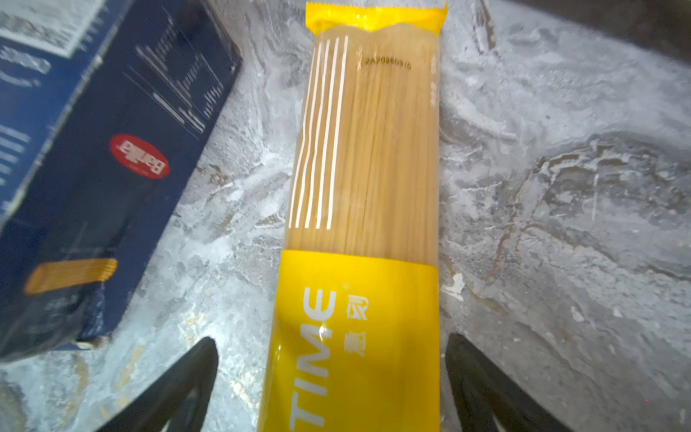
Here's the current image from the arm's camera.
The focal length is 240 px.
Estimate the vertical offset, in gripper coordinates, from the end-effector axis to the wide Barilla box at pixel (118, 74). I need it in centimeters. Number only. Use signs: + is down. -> -9.0
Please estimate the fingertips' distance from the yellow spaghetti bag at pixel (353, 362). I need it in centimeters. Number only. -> 1.2
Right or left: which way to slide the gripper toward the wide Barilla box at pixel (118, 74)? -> left
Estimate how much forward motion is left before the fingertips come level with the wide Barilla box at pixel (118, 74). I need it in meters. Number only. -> 0.058
